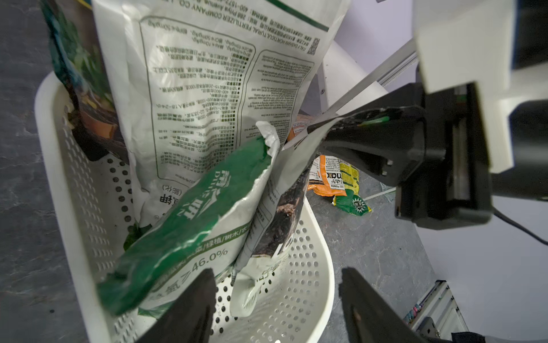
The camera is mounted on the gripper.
Query: Determine if the end effector, advanced 53mm along its pointing direction, would still be short of the white bag at (x=207, y=89).
Result: yes
Query: left/right + up/down from the gripper's centerline to the white bag at (x=207, y=89)
In millimetres, please.
Result: 51mm to the left and 73mm up, then it's aligned.
